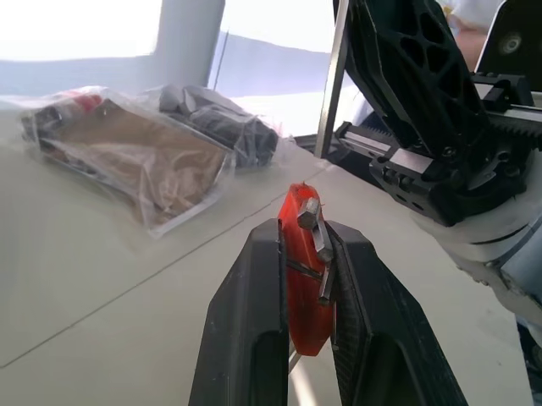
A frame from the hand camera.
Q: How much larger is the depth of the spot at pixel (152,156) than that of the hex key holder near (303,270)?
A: 34.6 centimeters
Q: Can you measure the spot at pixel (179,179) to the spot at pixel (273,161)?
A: 24.7 centimeters
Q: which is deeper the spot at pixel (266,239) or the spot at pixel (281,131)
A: The spot at pixel (281,131)
